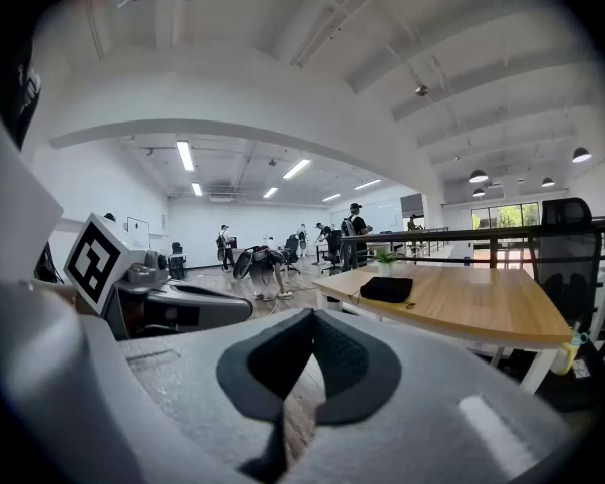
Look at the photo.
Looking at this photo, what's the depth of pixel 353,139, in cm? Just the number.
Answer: 191.5
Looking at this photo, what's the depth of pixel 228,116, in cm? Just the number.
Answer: 110.7
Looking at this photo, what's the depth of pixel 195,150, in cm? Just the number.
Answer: 298.5
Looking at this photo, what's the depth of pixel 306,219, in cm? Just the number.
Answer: 621.8
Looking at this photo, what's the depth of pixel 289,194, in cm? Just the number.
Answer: 586.3
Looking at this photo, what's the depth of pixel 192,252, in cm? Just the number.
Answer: 524.1
